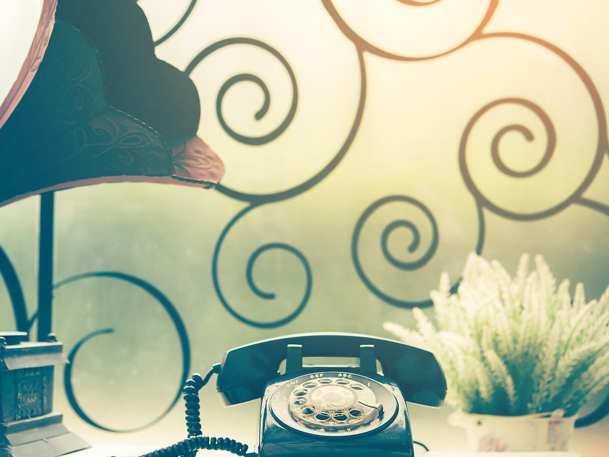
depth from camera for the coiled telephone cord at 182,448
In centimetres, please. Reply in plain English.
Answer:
From the viewpoint of this photo, the coiled telephone cord at 182,448 is 99.8cm away.
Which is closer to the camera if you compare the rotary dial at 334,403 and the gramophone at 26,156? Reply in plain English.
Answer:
Comparing the rotary dial at 334,403 and the gramophone at 26,156, the smaller distance from the camera belongs to the rotary dial.
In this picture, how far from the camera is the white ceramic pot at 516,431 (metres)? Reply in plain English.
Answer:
The white ceramic pot at 516,431 lies at roughly 1.121m from the camera.
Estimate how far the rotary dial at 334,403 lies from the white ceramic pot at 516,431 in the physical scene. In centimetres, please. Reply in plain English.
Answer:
A straight line from the white ceramic pot at 516,431 to the rotary dial at 334,403 would be 27.1cm long.
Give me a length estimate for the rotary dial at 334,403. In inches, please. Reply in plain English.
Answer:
The physical length of the rotary dial at 334,403 comes to roughly 3.2in.
